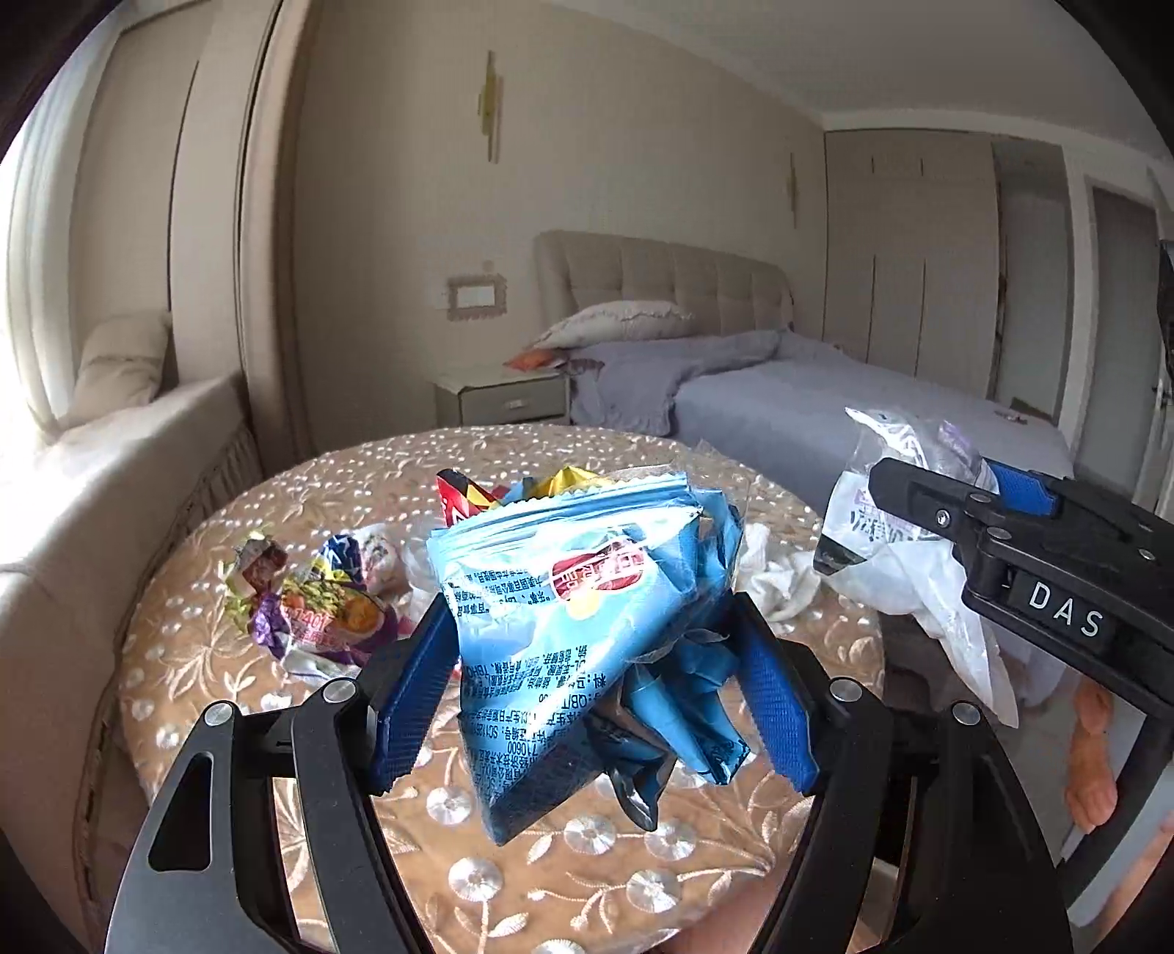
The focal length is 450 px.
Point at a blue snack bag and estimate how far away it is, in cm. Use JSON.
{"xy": [560, 591], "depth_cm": 9.2}
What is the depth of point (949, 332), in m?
2.30
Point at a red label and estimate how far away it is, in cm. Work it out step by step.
Position in the image: (613, 568)
Edges: (553, 587), (644, 556)
Apparent size = √((644 − 553)² + (587 − 556)²) = 96 px
Physical size ≈ 2.0 cm
Distance from the camera = focal length × physical size ÷ apparent size = 450 × 2.0 ÷ 96 = 9.4 cm
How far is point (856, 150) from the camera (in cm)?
236.1
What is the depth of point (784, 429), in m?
1.04
